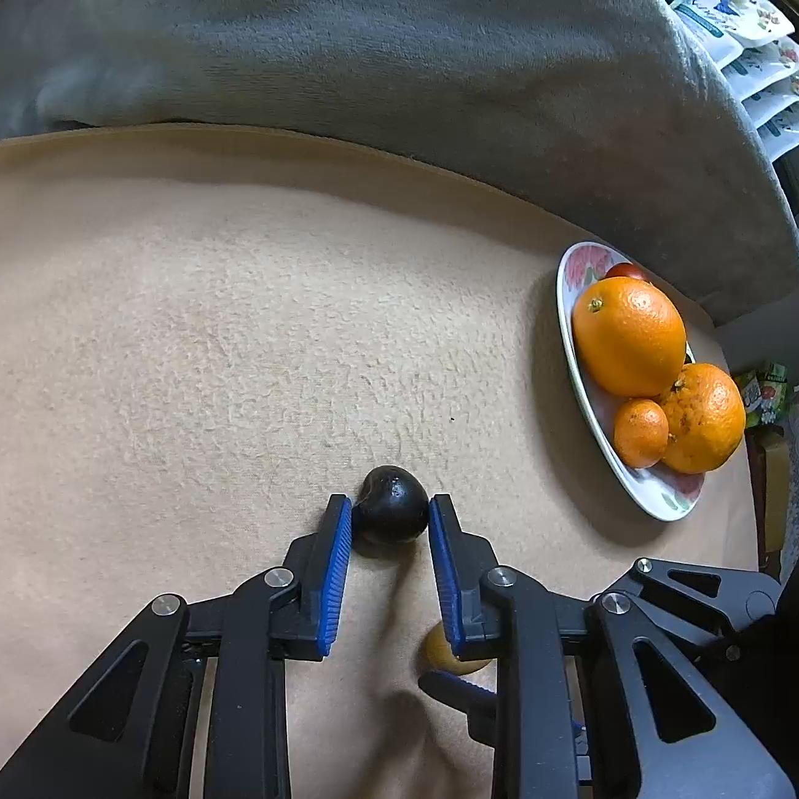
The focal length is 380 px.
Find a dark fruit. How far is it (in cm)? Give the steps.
Position in the image: (392, 500)
Endpoints: (390, 465), (390, 544)
Size in the image = 544 - 465 = 79 px
Physical size ≈ 2.6 cm
Depth = focal length × physical size / size in the image = 380 × 2.6 / 79 = 12.5 cm
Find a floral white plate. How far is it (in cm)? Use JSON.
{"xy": [665, 492], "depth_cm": 17.8}
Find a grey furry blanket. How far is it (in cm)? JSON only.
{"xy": [515, 104], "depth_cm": 12.7}
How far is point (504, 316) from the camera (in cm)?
18.6
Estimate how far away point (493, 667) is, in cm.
12.7
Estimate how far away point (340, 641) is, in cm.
11.2
